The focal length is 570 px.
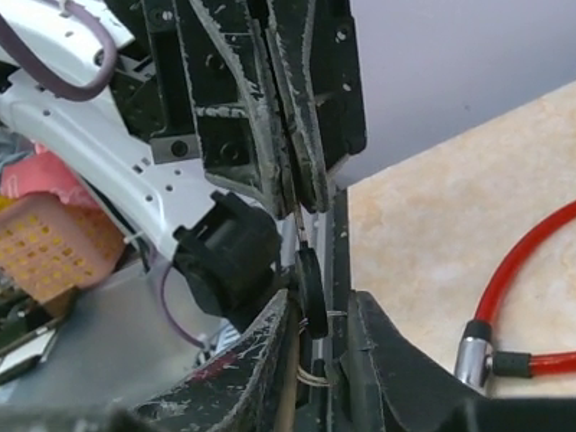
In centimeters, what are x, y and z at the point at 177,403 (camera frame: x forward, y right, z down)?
(7.8, -1.5, 2.6)

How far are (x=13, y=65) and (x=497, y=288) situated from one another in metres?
0.430

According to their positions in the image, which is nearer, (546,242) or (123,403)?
(546,242)

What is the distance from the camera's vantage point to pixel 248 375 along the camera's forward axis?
0.292 ft

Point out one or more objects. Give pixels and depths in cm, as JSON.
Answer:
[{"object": "key", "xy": [310, 291], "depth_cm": 14.3}]

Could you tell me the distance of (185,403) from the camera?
3.07 inches

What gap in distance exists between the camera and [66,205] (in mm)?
840

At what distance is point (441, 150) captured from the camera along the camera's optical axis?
2.243ft

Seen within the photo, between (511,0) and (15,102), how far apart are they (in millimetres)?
559

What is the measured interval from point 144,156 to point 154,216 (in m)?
0.051

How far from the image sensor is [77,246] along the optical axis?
2.858 feet

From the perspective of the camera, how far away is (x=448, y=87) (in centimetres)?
73.4

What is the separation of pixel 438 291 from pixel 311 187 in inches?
15.26

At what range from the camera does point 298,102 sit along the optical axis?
14.3cm

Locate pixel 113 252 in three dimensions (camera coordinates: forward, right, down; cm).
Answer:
(91.3, -27.2, 5.8)

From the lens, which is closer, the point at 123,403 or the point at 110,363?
the point at 123,403

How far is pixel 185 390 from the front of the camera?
0.278 ft

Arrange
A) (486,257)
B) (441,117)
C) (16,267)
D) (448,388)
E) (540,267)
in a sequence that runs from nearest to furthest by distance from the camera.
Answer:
(448,388) < (540,267) < (486,257) < (441,117) < (16,267)
